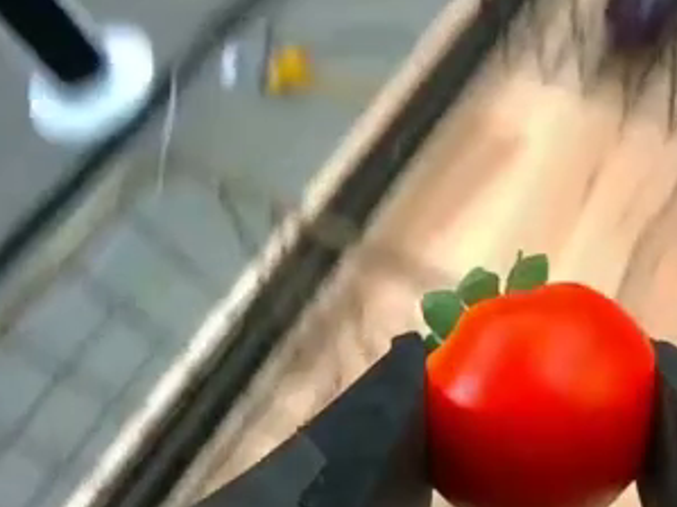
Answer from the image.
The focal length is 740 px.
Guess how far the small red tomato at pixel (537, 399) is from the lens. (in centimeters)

8.2

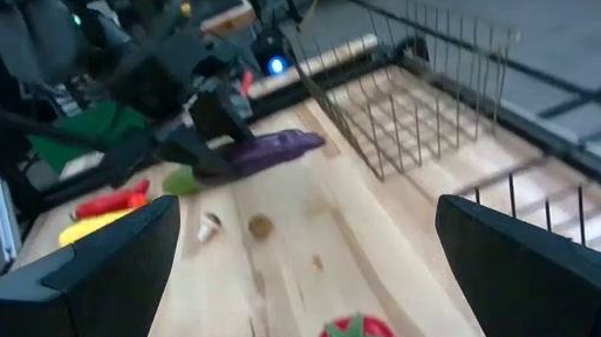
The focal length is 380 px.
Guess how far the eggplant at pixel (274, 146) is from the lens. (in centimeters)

33.7

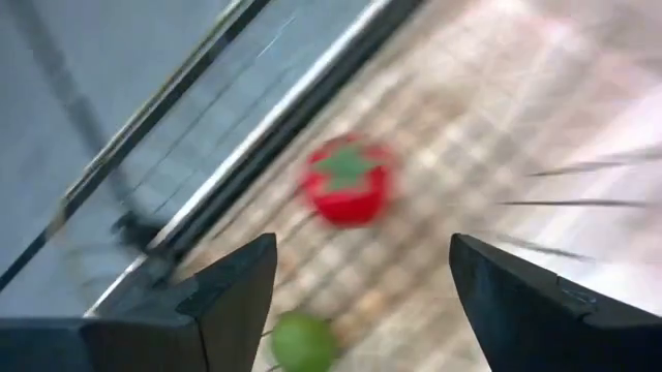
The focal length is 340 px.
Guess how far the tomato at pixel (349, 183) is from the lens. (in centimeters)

21.8

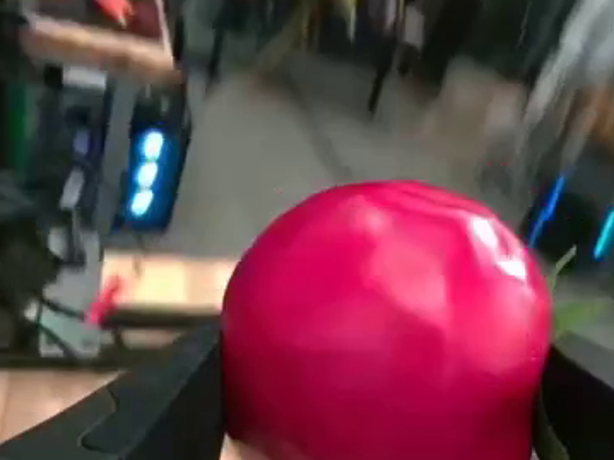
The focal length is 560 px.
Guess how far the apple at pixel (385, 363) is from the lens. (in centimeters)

8.3

